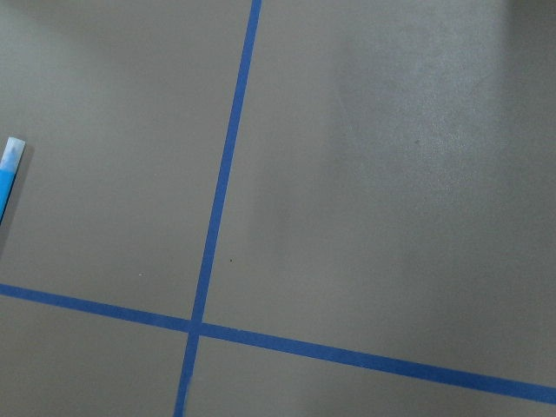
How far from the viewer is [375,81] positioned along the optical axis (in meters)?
0.332

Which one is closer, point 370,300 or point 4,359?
point 370,300

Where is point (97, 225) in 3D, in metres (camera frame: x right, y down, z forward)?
(-0.169, 0.017, 0.375)

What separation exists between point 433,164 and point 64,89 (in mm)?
376

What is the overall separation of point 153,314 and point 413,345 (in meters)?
0.208

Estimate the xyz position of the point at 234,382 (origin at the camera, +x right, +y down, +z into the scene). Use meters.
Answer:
(-0.033, 0.135, 0.308)

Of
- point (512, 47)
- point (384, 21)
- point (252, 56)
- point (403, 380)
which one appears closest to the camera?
point (403, 380)

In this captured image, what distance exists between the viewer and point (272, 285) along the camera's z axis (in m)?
0.317

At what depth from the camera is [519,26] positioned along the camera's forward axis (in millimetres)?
309

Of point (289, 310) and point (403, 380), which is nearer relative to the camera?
point (403, 380)

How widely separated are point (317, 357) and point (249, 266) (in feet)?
0.285

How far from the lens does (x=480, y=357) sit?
0.876ft

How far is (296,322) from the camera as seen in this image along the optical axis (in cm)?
30.5

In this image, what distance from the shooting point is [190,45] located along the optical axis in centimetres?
39.2

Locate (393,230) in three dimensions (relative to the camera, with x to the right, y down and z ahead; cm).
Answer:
(8.7, 1.8, 30.1)

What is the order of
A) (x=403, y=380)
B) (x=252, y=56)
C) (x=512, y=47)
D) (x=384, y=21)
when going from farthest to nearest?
(x=252, y=56), (x=384, y=21), (x=512, y=47), (x=403, y=380)

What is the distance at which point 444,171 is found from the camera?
0.300m

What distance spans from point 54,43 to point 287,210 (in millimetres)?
339

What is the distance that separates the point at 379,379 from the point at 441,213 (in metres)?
0.127

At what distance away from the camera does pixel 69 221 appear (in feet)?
1.262

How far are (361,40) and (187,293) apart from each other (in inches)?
10.27

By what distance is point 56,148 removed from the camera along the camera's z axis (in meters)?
0.410

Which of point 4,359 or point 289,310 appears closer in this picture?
point 289,310
